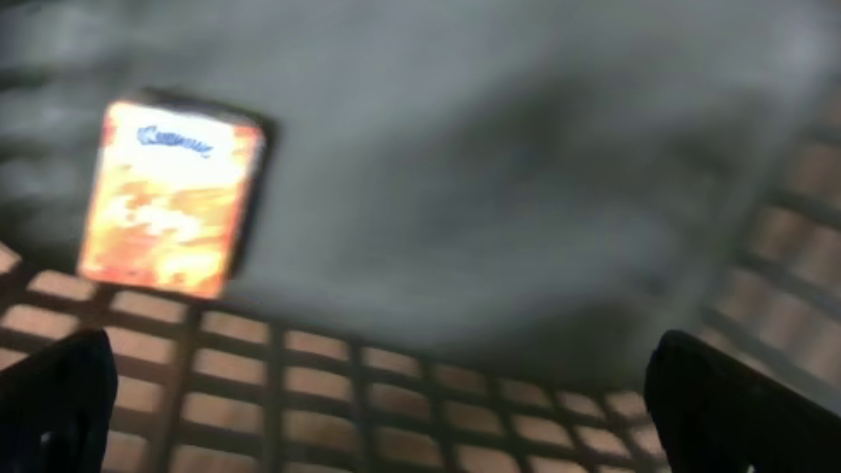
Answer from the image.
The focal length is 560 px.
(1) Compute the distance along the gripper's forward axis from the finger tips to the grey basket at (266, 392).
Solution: I'd say 3.1 inches.
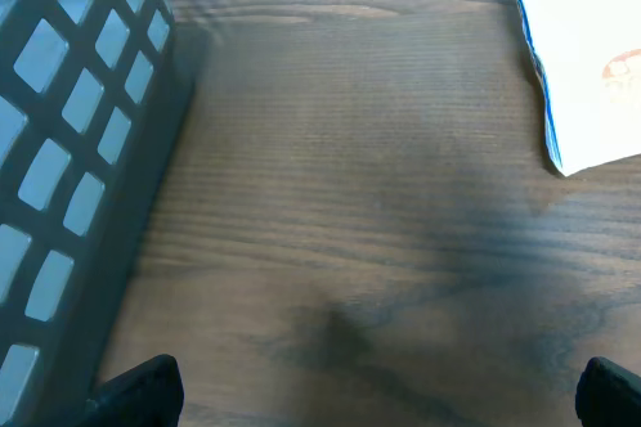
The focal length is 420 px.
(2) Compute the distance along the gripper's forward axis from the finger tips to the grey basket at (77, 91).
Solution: I'd say 3.9 inches.
